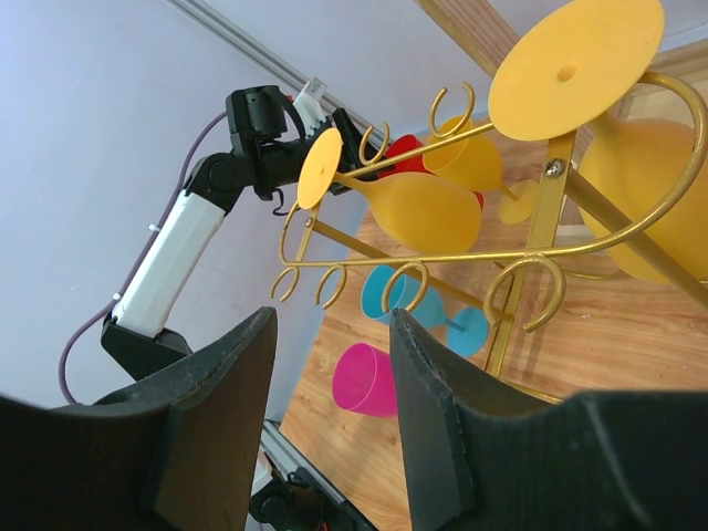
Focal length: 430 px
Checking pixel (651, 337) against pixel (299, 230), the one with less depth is pixel (651, 337).
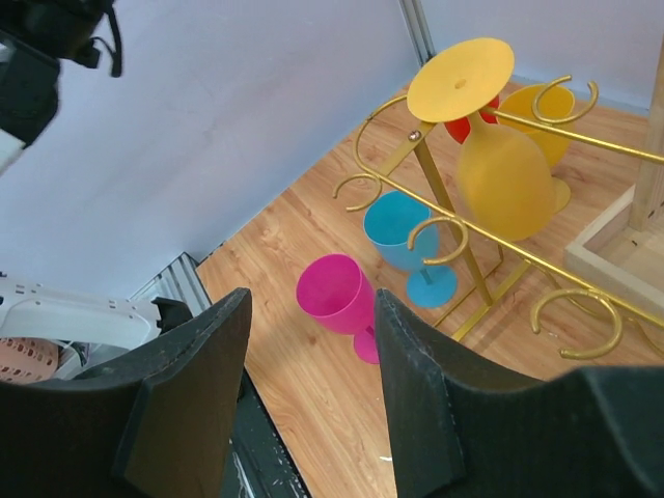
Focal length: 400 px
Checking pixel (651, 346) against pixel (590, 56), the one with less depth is pixel (651, 346).
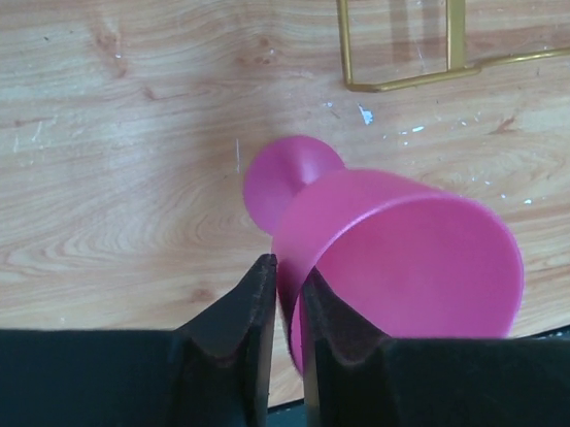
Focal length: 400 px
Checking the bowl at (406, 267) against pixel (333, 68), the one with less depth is the bowl at (406, 267).
